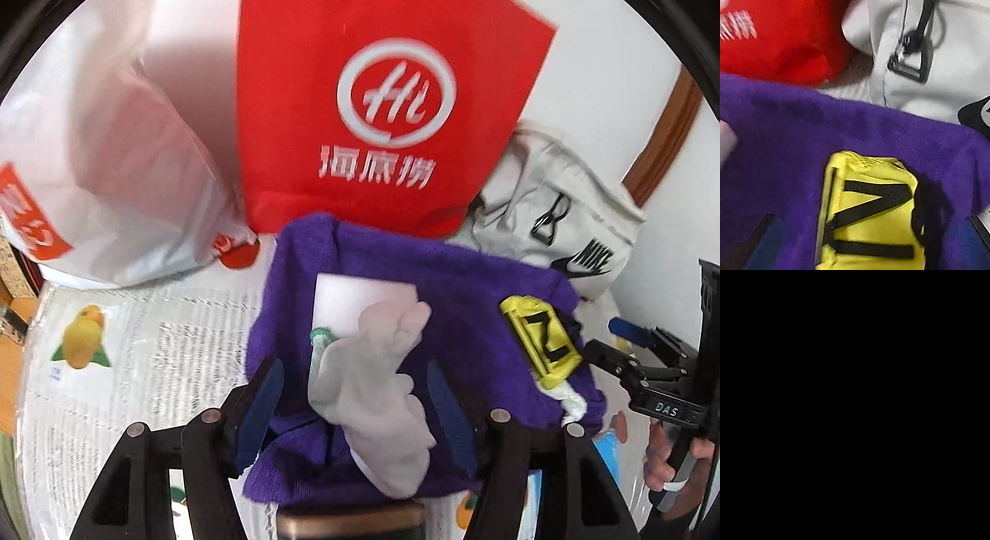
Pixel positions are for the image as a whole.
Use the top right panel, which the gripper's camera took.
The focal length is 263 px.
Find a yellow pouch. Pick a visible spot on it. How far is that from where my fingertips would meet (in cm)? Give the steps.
Where the fingertips would meet: at (873, 220), depth ≈ 12.9 cm
Yellow pouch: at (870, 225), depth ≈ 16.6 cm
Ahead = object depth - fingertip depth = 16.6 - 12.9 = 3.7 cm
Right of the fingertips ≈ -0.2 cm
Down from the fingertips ≈ 1.4 cm
Straight-line distance = √(ahead² + right² + down²) = √(3.7² + (-0.2)² + 1.4²) = 4.0 cm
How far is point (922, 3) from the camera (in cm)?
16.2
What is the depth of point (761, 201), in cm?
20.8
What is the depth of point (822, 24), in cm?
21.8
